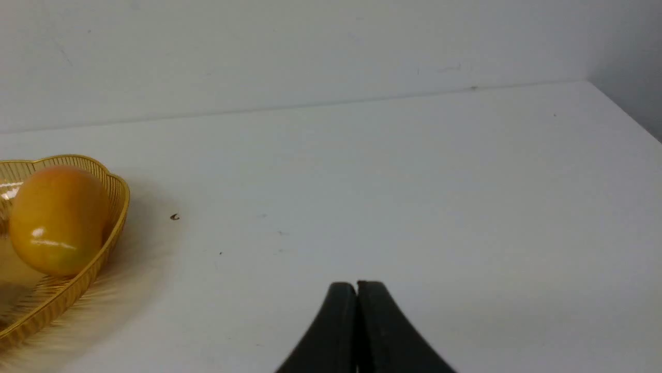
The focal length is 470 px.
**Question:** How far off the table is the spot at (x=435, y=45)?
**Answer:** 60 mm

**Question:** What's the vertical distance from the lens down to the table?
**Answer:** 249 mm

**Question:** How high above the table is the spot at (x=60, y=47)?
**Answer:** 97 mm

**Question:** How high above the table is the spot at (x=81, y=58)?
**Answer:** 82 mm

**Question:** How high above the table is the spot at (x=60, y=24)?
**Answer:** 122 mm

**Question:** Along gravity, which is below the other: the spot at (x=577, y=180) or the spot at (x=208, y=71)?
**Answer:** the spot at (x=577, y=180)

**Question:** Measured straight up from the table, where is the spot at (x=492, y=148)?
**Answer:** 0 mm

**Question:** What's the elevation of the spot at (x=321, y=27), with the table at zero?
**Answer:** 92 mm

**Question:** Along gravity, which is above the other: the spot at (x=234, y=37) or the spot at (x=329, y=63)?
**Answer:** the spot at (x=234, y=37)

